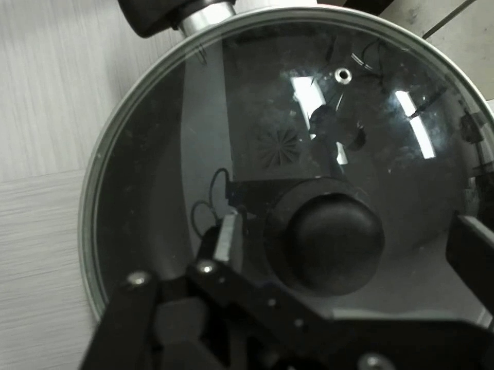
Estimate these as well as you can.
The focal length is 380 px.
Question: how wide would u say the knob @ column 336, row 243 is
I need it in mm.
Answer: 43 mm

